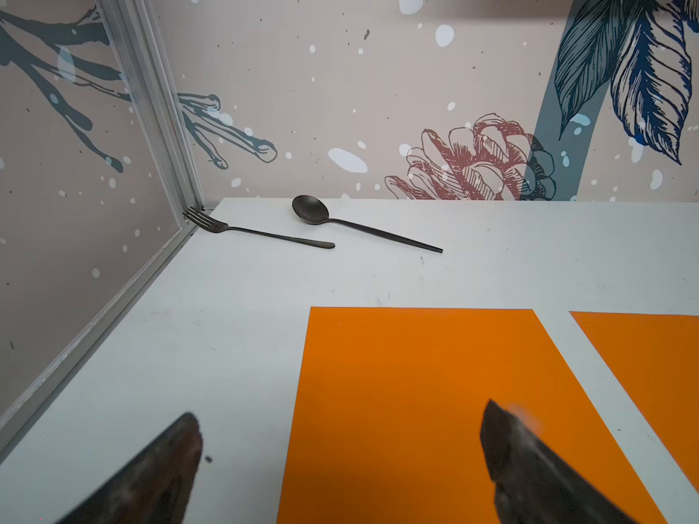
Should a person facing the camera turn right to look at the fork at 197,217?
(a) yes
(b) no
(a)
Which gripper side, left or right, should face the fork at 197,217 for a sideways push, as the camera sees it?
(a) right
(b) left
(b)
